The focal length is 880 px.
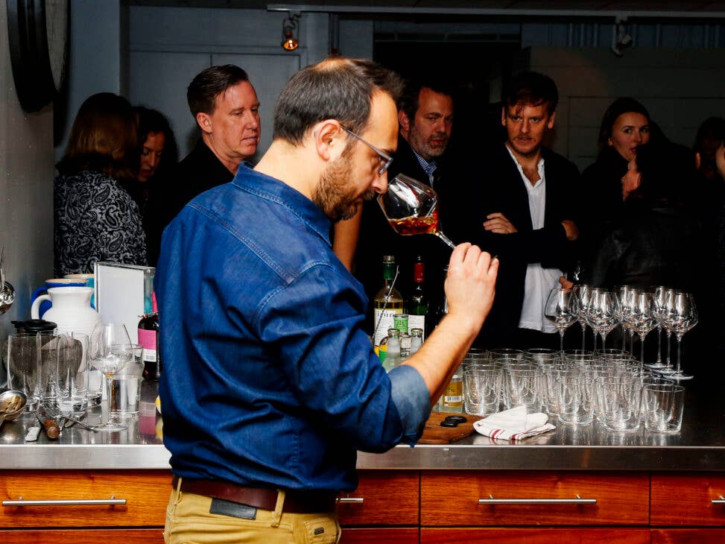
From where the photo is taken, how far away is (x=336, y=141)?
4.30ft

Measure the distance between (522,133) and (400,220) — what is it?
1.60m

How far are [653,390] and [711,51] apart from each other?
576 centimetres

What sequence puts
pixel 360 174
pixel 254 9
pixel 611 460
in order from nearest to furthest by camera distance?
pixel 360 174 → pixel 611 460 → pixel 254 9

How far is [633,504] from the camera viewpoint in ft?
6.58

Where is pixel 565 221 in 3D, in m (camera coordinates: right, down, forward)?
(0.76, -0.19, 3.29)

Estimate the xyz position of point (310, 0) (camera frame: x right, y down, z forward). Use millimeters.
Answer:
(-379, -1974, 6381)

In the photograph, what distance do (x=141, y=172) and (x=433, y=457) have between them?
293 cm

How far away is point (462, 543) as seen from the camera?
6.59 feet

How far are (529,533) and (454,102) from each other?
7.37ft

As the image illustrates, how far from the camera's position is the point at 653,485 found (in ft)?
6.56

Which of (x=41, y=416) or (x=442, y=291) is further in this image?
(x=442, y=291)

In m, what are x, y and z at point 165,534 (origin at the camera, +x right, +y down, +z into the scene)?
(-0.33, 0.44, 1.46)

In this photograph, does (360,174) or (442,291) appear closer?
(360,174)

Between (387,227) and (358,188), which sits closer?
(358,188)

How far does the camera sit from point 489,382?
88.3 inches

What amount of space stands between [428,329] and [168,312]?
158 cm

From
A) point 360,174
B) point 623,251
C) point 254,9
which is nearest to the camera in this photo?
point 360,174

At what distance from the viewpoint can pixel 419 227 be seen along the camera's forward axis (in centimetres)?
190

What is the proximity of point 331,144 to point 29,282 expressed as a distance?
167 cm

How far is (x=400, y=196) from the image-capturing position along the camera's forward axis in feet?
6.10

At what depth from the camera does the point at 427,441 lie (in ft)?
6.54

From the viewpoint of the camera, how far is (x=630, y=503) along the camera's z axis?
2005 millimetres
